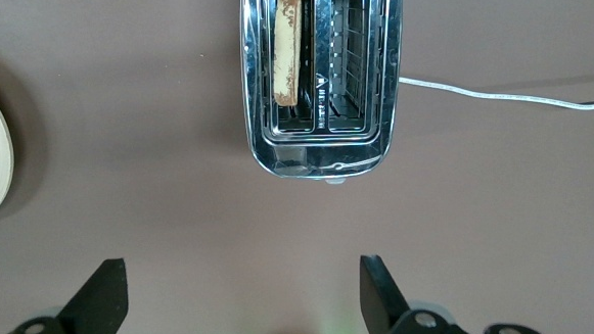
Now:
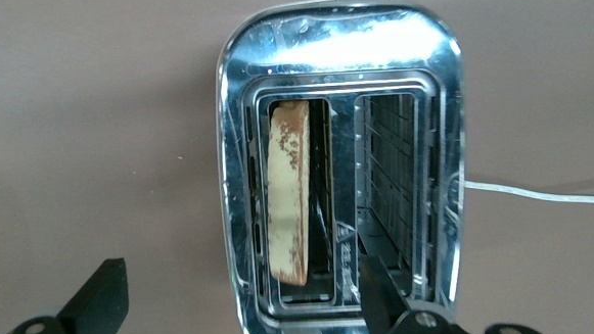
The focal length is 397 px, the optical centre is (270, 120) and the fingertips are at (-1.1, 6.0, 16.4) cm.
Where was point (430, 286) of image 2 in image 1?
[376, 122]
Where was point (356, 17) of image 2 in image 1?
out of view
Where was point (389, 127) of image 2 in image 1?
[358, 25]
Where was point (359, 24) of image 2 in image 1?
out of view
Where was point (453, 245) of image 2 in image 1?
[392, 94]
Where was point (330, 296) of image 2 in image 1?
[311, 128]
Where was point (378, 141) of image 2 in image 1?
[352, 37]
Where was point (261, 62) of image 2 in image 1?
out of view
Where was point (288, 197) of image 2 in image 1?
[287, 43]
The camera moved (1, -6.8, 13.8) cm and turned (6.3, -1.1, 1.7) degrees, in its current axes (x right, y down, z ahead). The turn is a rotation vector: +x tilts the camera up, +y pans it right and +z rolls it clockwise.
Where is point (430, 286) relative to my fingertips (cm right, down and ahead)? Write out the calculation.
Match in image 1: (376, 122)
Lens distortion: small
Without the rotation = (376, 122) rotated by (-6.3, 1.1, -1.7) degrees = (386, 163)
Disparity in y = 163 - 286 = -123 px
Pixels from centre = 163 - 120 = 43 px
Depth = (focal length * move down - pixels from centre * move ahead) / disparity = (397 * (-6.8) - 43 * 13.8) / (-123) = (-2699.6 - 593.4) / (-123) = -3293 / (-123) = 26.8 cm
Right of the camera ~ 10.9 cm
Down from the camera ~ 11.3 cm
From the fingertips = (right, down, depth) - fingertips = (10.9, 11.3, 26.8) - (-1.1, 6.0, 16.4) = (12.0, 5.3, 10.4) cm
Would the fingertips close on that exact spot? no
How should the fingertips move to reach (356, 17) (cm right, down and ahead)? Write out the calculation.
Match in image 1: out of view, so can't triangulate
Depth by eye ~ 22.8 cm
Right of the camera = (x - centre x) * depth / focal length = (356 - 270) * 22.8 / 397 = 4.9 cm
Down from the camera = (y - centre y) * depth / focal length = (17 - 120) * 22.8 / 397 = -5.9 cm
From the fingertips = (right, down, depth) - fingertips = (4.9, -5.9, 22.8) - (-1.1, 6.0, 16.4) = (6.0, -11.9, 6.4) cm
Would the fingertips close on that exact spot? no
